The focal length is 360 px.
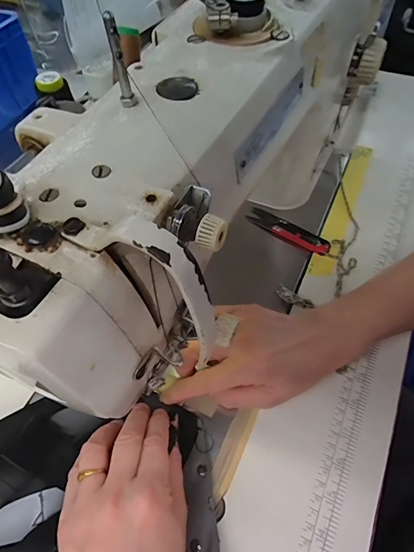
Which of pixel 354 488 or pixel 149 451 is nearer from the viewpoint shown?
pixel 149 451

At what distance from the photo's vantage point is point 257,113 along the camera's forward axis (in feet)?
0.666

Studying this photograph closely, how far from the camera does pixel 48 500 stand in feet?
0.821

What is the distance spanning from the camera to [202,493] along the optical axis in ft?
0.879

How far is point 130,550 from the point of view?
208 millimetres

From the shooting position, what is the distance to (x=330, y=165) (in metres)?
0.479

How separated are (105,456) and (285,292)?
0.719 feet

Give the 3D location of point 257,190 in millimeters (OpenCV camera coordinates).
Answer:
(61, -104, 435)

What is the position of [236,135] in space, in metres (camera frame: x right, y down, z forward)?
(0.015, -0.073, 0.188)

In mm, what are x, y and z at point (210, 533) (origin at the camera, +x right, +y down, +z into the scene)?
(3, 182, 251)

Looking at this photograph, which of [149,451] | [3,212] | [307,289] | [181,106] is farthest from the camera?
[307,289]

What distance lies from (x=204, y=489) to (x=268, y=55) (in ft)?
0.974

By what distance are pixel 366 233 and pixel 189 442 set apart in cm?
30.1

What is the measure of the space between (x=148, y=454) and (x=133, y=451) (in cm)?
1.1

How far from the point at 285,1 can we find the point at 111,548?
36.4 cm

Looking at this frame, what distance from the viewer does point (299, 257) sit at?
436mm

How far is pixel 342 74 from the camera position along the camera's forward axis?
15.76 inches

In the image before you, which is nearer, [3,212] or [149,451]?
[3,212]

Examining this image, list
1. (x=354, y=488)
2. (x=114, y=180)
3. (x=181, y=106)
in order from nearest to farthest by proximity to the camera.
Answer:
(x=114, y=180) < (x=181, y=106) < (x=354, y=488)

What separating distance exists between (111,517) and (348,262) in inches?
12.32

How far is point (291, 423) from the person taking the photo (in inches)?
11.88

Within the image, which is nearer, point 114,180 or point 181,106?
point 114,180

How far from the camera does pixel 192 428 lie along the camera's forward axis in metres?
0.295
